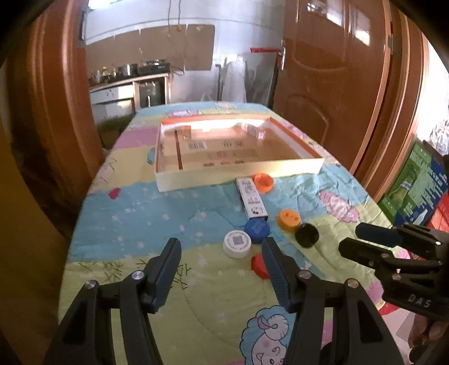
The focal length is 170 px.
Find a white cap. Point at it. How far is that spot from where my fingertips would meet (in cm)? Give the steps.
Where the fingertips would meet: at (222, 241), depth ≈ 13.1 cm
White cap: at (237, 243), depth ≈ 17.5 cm
Ahead = object depth − fingertip depth = 17.5 − 13.1 = 4.4 cm
Right of the fingertips ≈ 1.6 cm
Down from the fingertips ≈ 1.5 cm
Distance = √(ahead² + right² + down²) = √(4.4² + 1.6² + 1.5²) = 4.9 cm
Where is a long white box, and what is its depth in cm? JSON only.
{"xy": [251, 201], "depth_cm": 22.3}
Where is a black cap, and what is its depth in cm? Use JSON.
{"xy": [307, 234], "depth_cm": 18.8}
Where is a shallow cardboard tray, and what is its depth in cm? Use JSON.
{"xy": [238, 173], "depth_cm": 25.3}
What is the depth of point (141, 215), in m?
0.203
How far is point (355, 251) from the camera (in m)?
0.110
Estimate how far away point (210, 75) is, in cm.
174.9
